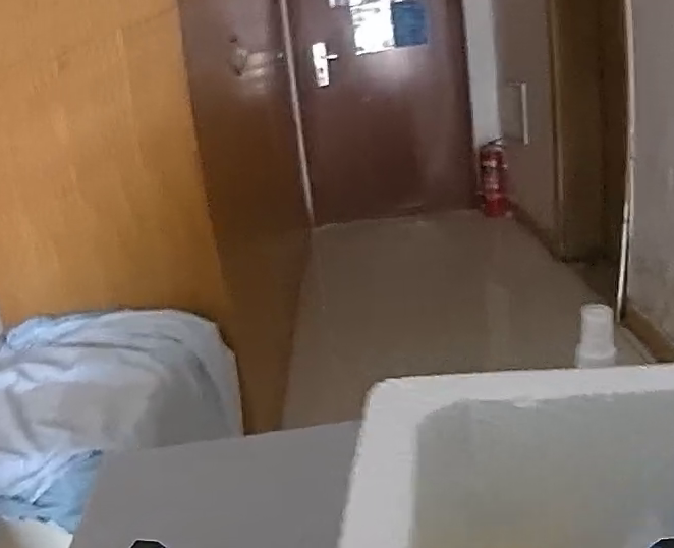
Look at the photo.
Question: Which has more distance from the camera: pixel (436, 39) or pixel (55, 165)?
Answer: Pixel (436, 39).

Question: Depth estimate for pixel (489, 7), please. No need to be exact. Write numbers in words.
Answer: Eleven feet.

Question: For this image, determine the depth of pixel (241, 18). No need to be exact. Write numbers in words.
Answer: Seven feet.

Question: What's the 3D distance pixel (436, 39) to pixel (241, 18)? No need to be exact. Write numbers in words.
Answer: Six feet.

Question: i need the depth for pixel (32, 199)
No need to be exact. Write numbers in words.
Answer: Four feet.

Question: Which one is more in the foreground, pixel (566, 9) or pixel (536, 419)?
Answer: Pixel (536, 419).

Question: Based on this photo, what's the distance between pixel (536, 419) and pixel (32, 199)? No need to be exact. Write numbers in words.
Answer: Four feet.

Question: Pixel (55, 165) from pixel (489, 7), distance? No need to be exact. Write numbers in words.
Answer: Ten feet.

